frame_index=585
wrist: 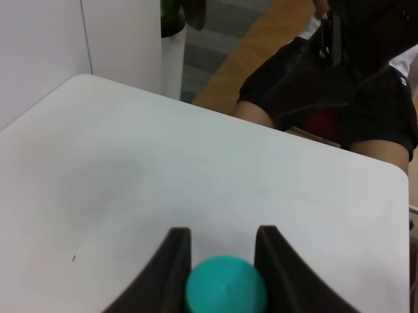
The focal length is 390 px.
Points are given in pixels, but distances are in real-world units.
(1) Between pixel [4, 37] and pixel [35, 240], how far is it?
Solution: 21.2 cm
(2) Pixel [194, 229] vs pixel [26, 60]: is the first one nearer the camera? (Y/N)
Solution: Y
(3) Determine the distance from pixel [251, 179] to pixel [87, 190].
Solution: 17.0 cm
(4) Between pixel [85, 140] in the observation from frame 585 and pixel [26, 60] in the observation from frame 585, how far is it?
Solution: 11.2 cm
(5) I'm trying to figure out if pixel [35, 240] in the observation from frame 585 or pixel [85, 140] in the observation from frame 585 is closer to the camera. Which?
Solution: pixel [35, 240] in the observation from frame 585
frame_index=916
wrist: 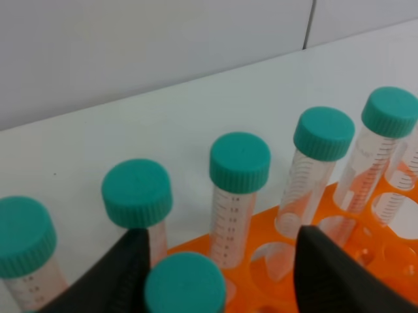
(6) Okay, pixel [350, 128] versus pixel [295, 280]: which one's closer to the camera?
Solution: pixel [295, 280]
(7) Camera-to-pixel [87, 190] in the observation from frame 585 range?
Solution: 38.9 cm
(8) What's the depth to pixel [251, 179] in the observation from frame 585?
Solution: 43.1 cm
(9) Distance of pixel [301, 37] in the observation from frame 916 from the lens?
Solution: 48.7 cm
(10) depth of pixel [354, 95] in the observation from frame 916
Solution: 43.6 cm
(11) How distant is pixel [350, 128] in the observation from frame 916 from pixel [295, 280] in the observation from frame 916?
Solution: 7.1 cm
